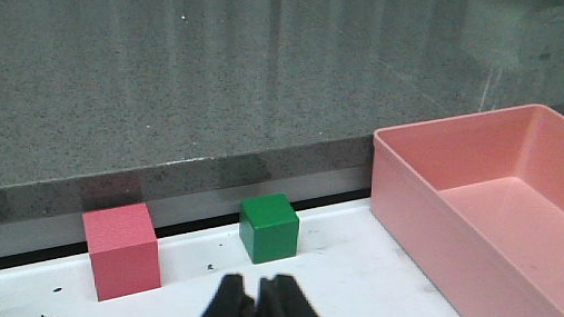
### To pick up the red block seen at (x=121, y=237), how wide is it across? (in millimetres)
58

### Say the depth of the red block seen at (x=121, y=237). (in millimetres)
497

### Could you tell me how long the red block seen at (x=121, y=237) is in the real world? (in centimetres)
8.3

